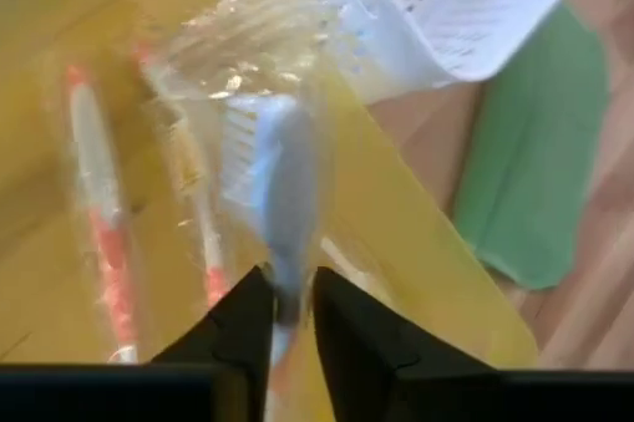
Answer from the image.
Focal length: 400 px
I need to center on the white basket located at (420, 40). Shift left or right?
right

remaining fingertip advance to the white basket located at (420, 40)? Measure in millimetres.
49 millimetres

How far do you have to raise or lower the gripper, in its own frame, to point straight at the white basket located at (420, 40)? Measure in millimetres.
up: 66 millimetres

